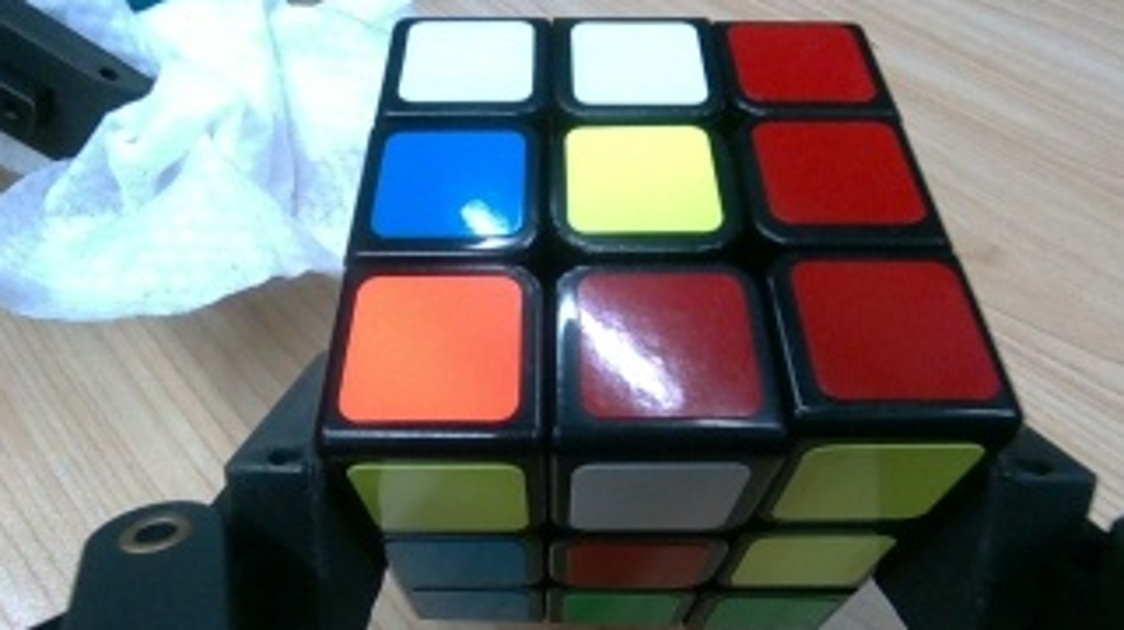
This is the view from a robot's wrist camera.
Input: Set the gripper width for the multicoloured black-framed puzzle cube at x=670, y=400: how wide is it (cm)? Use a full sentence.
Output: For the multicoloured black-framed puzzle cube at x=670, y=400, the width is 5.0 cm.
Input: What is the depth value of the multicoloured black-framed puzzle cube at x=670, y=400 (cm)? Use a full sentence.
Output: The distance between the camera and the multicoloured black-framed puzzle cube at x=670, y=400 comes out to 5.5 cm.
